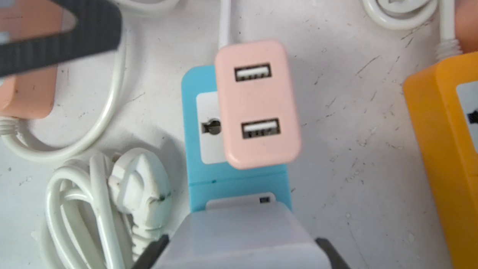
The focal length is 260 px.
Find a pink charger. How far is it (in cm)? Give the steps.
Location: (260, 124)
Edge pixels: (248, 42), (265, 166)
Size in the image = √((265 - 248)² + (166 - 42)²) = 125 px
True size ≈ 4.2 cm
Depth = focal length · true size / size in the image = 260 · 4.2 / 125 = 8.7 cm
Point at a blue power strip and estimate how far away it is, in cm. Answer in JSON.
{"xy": [217, 180], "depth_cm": 12.5}
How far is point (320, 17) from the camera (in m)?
0.174
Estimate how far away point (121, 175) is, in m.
0.141
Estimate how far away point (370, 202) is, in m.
0.153
